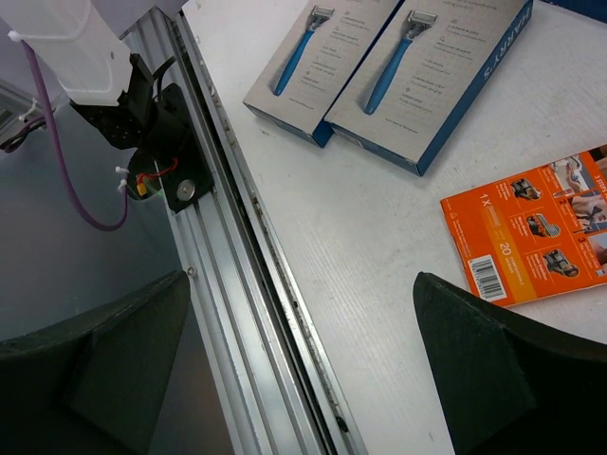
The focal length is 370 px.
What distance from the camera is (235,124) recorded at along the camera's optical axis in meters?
0.481

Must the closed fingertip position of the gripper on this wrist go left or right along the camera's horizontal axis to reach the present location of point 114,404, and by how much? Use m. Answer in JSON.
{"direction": "left", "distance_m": 0.044}

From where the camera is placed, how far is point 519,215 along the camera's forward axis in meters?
0.291

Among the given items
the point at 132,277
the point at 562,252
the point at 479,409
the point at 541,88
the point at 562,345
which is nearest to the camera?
the point at 562,345

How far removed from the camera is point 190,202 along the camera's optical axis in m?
0.470

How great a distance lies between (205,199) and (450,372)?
0.404m

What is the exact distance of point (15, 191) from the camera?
0.669 m

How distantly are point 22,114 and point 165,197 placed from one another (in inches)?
16.03

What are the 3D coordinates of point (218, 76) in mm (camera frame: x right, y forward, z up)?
(-116, 519, 209)

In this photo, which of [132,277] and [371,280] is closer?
[371,280]

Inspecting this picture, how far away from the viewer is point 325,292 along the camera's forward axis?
37.0cm

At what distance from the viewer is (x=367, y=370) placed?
1.093ft

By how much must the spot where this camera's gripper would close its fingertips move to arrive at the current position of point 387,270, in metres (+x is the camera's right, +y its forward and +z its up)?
(0.083, 0.200, -0.023)

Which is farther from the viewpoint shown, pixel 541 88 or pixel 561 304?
pixel 541 88

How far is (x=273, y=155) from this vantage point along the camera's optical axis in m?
0.442

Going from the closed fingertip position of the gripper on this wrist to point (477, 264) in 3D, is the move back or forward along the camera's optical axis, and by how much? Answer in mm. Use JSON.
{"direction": "forward", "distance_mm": 146}

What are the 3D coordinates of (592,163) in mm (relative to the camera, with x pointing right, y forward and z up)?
(220, 280, 48)

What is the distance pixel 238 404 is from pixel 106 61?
35.8 centimetres

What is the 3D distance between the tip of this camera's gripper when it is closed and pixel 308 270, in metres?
0.236

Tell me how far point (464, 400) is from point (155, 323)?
0.093 m

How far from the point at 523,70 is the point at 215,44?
1.325 ft

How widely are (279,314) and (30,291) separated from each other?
435 mm

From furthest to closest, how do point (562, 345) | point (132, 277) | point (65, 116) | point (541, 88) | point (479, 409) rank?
point (65, 116) → point (132, 277) → point (541, 88) → point (479, 409) → point (562, 345)

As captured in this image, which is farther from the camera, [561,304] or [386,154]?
[386,154]

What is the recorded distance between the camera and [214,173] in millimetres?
472

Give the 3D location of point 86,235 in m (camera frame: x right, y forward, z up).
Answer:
(-0.319, 0.550, -0.014)

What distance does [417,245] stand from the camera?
0.344m
